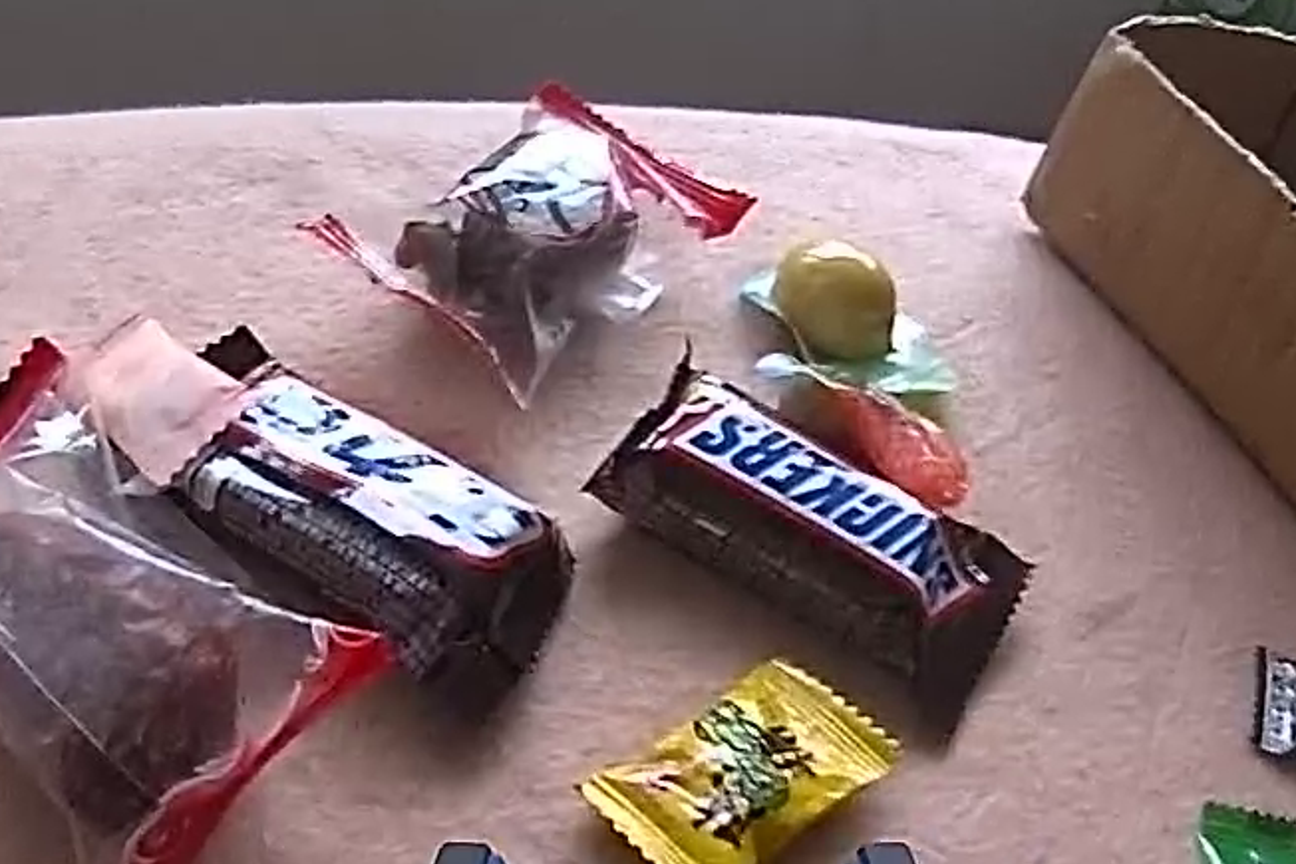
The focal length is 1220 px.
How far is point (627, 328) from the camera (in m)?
0.252
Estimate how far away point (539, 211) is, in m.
0.225
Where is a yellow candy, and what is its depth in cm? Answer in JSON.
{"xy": [736, 785], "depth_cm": 17.8}
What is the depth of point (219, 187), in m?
0.249
